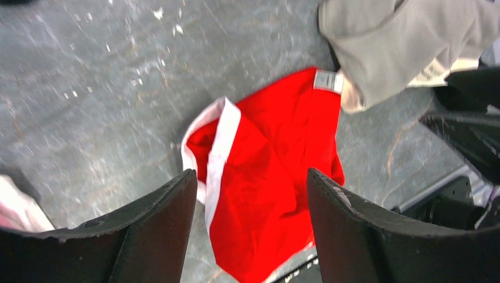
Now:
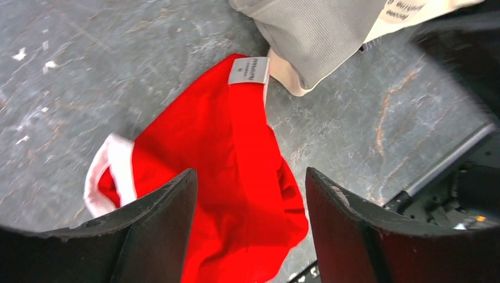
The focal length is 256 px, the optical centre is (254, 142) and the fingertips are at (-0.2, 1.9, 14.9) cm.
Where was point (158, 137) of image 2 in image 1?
[247, 112]
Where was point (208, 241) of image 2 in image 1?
[284, 200]
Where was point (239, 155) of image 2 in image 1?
[308, 144]
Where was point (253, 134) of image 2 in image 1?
[323, 131]
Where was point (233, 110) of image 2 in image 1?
[312, 108]
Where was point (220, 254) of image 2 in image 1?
[293, 212]
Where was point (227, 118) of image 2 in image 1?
[306, 113]
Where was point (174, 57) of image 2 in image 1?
[270, 55]
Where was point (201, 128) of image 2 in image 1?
[283, 115]
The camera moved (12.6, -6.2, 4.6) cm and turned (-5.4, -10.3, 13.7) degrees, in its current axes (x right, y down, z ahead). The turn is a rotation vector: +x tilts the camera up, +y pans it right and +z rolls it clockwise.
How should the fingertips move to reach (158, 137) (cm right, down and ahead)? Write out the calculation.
In image 1: (247, 112)
Lens distortion: small
With the camera's turn undone = (247, 112) rotated by (5.4, 10.3, -13.7) degrees = (283, 84)
Shift in x = 283 - 158 = 125 px
Pixels from centre = 283 - 254 = 29 px
Depth = (focal length * move right - pixels from centre * move ahead) / shift = (256 * 12.6 - 29 * 4.6) / 125 = (3225.6 - 133.4) / 125 = 3092.2 / 125 = 24.7 cm
Right of the camera = (x - centre x) * depth / focal length = (158 - 254) * 24.7 / 256 = -9.3 cm
Down from the camera = (y - centre y) * depth / focal length = (137 - 142) * 24.7 / 256 = -0.5 cm
From the fingertips = (right, down, depth) - fingertips = (-9.3, -0.5, 24.7) - (-0.2, 1.9, 14.9) = (-9.1, -2.4, 9.8) cm
If I closed now, would that point be between the fingertips? no
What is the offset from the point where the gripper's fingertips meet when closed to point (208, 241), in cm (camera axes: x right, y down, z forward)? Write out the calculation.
In image 1: (284, 200)
Lens distortion: small
With the camera's turn undone = (284, 200) rotated by (5.4, 10.3, -13.7) degrees = (342, 163)
Shift in x = 342 - 208 = 134 px
Pixels from centre = 342 - 254 = 88 px
Depth = (focal length * move right - pixels from centre * move ahead) / shift = (256 * 12.6 - 88 * 4.6) / 134 = (3225.6 - 404.8) / 134 = 2820.8 / 134 = 21.1 cm
Right of the camera = (x - centre x) * depth / focal length = (208 - 254) * 21.1 / 256 = -3.8 cm
Down from the camera = (y - centre y) * depth / focal length = (241 - 142) * 21.1 / 256 = 8.2 cm
From the fingertips = (right, down, depth) - fingertips = (-3.8, 8.2, 21.1) - (-0.2, 1.9, 14.9) = (-3.6, 6.3, 6.2) cm
If I closed now, would that point be between the fingertips? no
